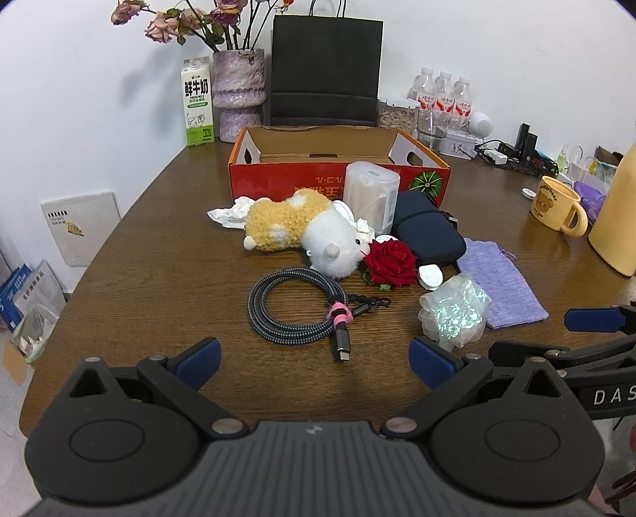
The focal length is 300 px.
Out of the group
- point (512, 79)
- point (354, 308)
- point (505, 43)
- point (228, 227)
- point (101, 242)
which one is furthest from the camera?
point (101, 242)

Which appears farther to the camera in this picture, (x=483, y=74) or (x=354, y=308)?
(x=483, y=74)

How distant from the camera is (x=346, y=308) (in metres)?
0.260

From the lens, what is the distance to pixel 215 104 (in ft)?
2.009

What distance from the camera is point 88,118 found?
65.6 centimetres

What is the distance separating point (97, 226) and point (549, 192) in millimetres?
1361

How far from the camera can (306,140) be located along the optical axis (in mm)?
576

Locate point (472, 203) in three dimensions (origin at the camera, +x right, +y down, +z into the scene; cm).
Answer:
(28.9, -11.6, 48.3)

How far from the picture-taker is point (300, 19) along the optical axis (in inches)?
19.70

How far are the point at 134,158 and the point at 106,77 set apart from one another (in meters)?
0.297

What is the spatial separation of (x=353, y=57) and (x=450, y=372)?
69.5 cm

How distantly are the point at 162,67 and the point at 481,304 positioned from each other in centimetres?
90.4

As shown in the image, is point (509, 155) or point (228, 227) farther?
point (509, 155)

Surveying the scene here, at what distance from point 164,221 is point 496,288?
1.485 ft

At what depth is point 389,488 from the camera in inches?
1.60

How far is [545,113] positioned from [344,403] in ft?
3.707

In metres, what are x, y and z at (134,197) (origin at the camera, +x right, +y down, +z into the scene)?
(-0.617, -0.236, 0.861)

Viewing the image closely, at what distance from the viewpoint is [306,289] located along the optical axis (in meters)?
0.298

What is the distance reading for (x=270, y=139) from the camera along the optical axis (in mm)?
567

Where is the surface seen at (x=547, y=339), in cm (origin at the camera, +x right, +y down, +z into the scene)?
(25.6, 8.1, 24.7)

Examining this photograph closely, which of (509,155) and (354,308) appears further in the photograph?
(509,155)

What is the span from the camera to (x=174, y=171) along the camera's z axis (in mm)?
545

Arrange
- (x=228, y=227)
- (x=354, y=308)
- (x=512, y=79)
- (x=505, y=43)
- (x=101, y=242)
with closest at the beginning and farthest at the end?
(x=354, y=308), (x=228, y=227), (x=505, y=43), (x=512, y=79), (x=101, y=242)
